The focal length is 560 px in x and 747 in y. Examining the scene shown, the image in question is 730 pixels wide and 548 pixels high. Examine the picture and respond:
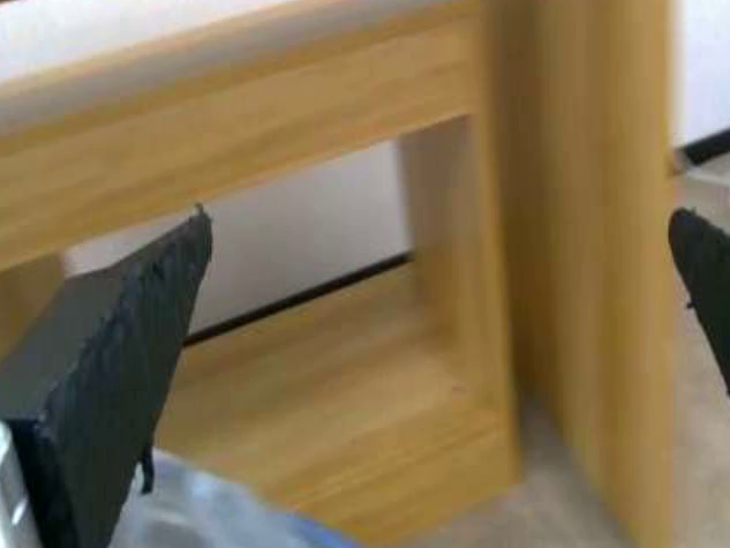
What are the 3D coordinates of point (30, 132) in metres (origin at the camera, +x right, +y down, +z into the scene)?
(-0.280, -0.090, 0.479)

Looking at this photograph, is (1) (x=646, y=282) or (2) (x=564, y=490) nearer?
(1) (x=646, y=282)

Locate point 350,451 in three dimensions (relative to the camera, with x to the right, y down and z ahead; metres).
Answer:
(-0.018, 0.174, 0.750)

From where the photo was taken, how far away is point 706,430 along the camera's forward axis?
2.422 feet

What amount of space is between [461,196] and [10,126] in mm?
459

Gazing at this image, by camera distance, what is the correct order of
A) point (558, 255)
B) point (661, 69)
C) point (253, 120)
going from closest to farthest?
point (661, 69) → point (253, 120) → point (558, 255)

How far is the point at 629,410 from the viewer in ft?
1.940

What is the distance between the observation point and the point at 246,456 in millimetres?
778

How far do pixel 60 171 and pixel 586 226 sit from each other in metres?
0.513

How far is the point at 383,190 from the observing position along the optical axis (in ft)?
3.759

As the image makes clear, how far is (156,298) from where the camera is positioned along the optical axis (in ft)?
0.332

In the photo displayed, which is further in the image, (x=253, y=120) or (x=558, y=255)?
(x=558, y=255)

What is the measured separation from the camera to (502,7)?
669 millimetres

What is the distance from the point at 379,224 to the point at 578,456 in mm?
555

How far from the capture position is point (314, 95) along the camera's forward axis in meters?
0.527

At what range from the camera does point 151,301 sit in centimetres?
9.9

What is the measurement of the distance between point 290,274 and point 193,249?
1.045m

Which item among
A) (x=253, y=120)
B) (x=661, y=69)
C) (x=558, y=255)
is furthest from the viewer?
(x=558, y=255)

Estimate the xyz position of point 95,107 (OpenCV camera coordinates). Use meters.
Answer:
(-0.231, -0.108, 0.488)

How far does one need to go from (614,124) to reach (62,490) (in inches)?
20.30

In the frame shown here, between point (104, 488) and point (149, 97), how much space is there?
17.97 inches

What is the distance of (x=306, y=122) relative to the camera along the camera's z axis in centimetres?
53.4

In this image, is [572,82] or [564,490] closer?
[572,82]
